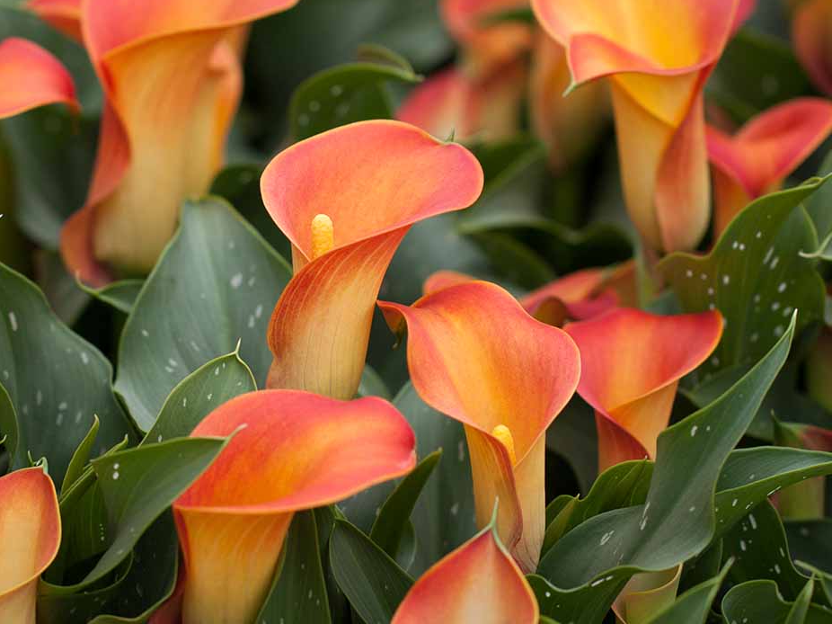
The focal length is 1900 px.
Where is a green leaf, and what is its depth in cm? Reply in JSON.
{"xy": [198, 307], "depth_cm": 61.4}
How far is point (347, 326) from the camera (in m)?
0.544
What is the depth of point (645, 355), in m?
0.579
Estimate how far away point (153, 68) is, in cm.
62.4
